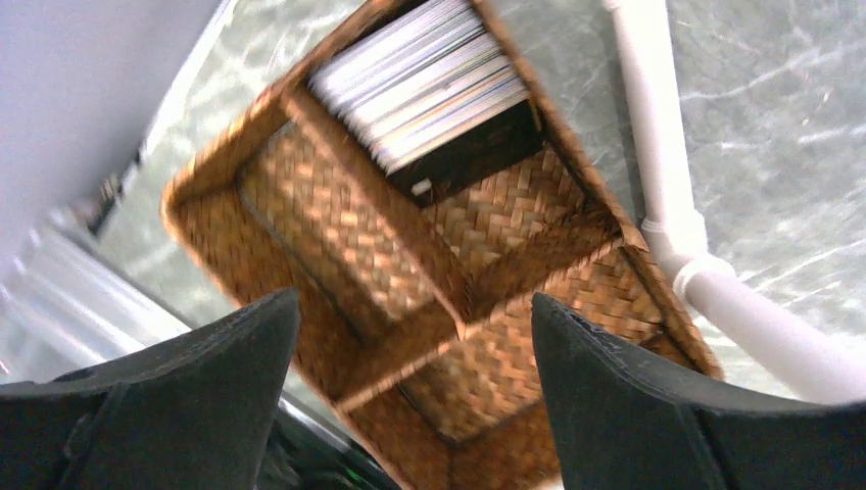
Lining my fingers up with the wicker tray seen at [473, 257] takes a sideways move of 3.3 cm to the right.
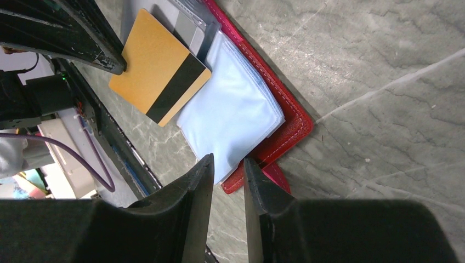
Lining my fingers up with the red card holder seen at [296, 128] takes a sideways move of 3.5 cm to the right.
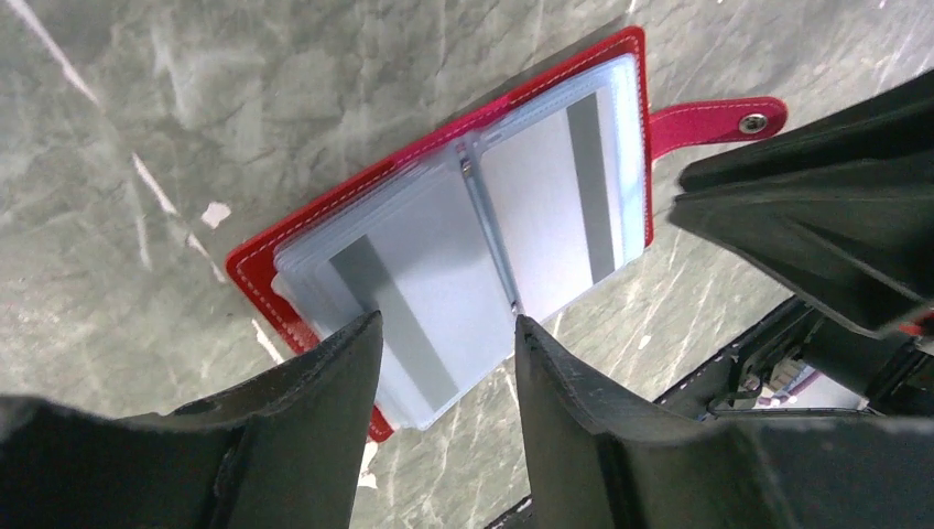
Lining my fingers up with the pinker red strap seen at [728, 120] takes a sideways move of 11.8 cm to the right.
